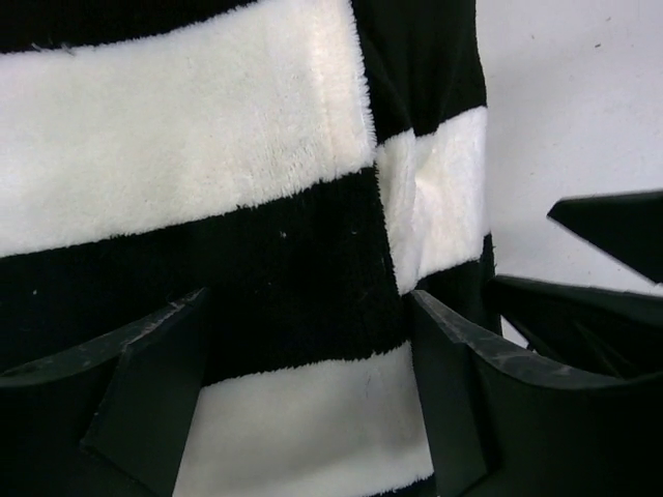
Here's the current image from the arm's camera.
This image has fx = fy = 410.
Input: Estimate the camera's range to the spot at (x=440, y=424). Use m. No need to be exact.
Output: Somewhere near 0.11 m.
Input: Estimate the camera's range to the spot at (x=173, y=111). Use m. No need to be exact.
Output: Somewhere near 0.14 m.
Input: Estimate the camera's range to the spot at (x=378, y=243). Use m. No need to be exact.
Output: Somewhere near 0.15 m.
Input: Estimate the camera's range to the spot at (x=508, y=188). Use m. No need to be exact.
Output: Somewhere near 0.30 m.
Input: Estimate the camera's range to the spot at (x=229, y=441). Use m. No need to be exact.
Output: Somewhere near 0.15 m.
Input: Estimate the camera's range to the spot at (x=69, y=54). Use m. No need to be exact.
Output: Somewhere near 0.14 m.
